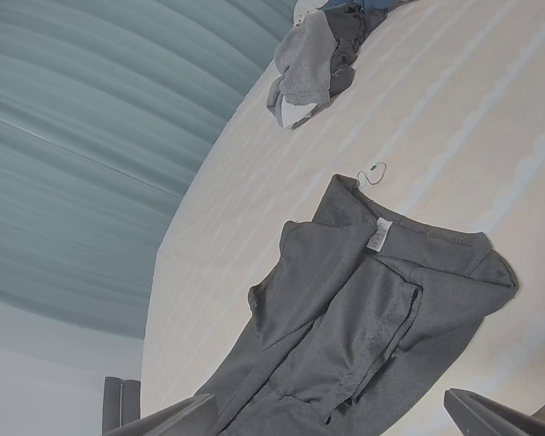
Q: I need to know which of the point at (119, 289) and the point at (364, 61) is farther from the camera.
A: The point at (119, 289).
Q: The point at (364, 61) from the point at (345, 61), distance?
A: 4.3 centimetres.
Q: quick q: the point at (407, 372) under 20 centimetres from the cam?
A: Yes.
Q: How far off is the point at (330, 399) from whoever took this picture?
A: 15.7 centimetres.
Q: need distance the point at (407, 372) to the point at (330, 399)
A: 6.5 centimetres.
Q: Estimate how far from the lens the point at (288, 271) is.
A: 30.2 centimetres.
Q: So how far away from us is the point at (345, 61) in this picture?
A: 44.2 centimetres.
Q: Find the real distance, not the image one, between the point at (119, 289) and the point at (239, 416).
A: 223.6 centimetres.
